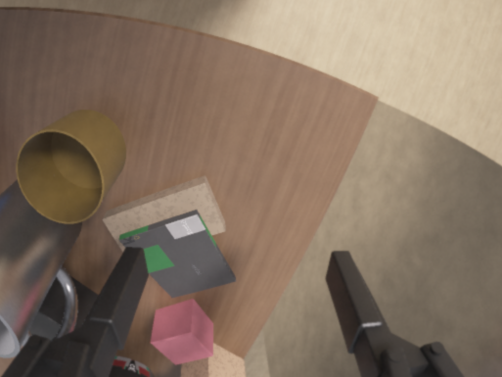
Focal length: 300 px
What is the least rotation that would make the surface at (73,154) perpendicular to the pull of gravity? 0 degrees
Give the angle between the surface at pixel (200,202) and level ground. 0 degrees
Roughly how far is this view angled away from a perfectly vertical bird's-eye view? 27 degrees
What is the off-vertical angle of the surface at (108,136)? 0 degrees
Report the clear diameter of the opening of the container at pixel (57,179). 5.2cm
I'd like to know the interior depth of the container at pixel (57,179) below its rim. 4.0cm
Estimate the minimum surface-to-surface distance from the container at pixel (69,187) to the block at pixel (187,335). 11.6cm
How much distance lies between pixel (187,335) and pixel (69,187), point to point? 13.5cm
